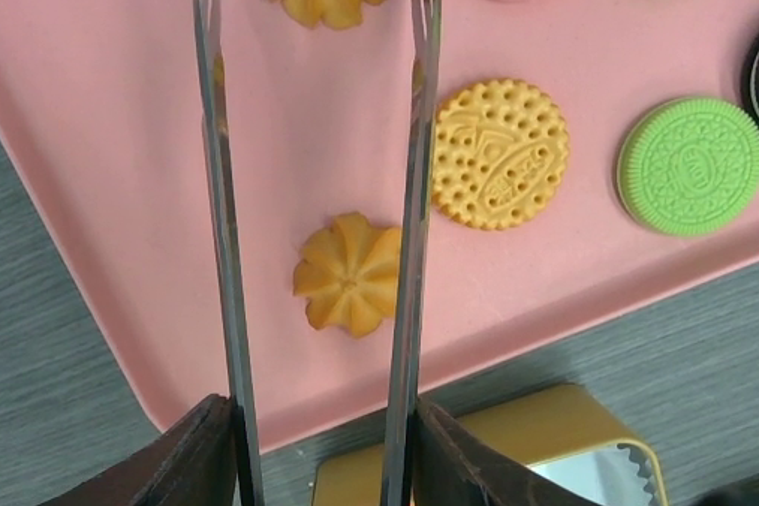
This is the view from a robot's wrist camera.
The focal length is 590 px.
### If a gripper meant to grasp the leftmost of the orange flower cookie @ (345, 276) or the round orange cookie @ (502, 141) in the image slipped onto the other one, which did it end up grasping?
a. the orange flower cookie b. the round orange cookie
b

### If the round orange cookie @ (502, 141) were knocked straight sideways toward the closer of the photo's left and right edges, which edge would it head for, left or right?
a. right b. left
a

